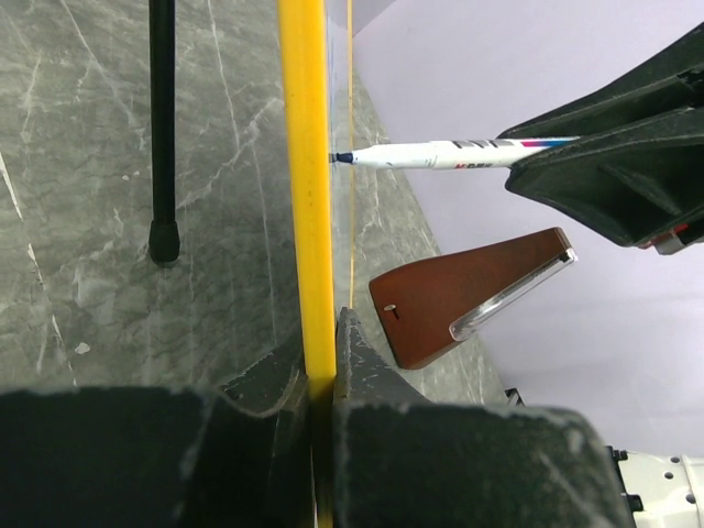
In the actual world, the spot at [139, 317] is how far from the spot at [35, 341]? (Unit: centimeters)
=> approx. 5.5cm
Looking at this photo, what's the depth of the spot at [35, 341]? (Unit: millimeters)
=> approx. 206mm
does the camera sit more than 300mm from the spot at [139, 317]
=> no
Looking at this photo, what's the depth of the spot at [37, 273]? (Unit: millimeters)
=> approx. 220mm
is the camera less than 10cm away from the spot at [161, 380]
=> no
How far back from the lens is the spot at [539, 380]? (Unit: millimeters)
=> approx. 704mm
